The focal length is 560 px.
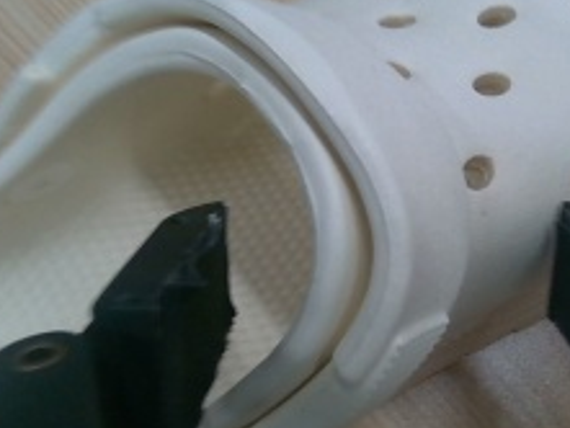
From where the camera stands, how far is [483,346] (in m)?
0.151

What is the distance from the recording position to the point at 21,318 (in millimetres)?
145

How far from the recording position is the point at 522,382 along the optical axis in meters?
0.149

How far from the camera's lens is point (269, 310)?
16.2 cm

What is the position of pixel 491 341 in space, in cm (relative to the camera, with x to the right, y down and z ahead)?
(5.8, 3.6, 15.2)

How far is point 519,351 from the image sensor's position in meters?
0.151

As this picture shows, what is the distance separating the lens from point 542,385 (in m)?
0.147

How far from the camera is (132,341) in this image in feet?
0.231

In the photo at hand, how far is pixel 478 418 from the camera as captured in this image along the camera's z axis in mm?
148

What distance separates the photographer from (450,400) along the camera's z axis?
5.93 inches

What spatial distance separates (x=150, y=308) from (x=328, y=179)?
0.036 m

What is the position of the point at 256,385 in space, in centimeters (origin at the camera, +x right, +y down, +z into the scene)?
(-0.5, 3.0, 9.8)

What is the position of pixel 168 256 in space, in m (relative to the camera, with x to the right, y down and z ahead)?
(-0.016, 0.006, 0.082)
